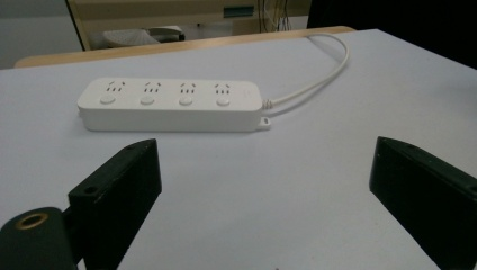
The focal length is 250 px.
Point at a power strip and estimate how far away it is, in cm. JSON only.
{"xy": [125, 104], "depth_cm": 26.2}
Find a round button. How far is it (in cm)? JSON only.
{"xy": [106, 99], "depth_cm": 26.2}
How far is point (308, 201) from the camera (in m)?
0.23
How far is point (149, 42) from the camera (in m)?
1.76
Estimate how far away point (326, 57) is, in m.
0.48
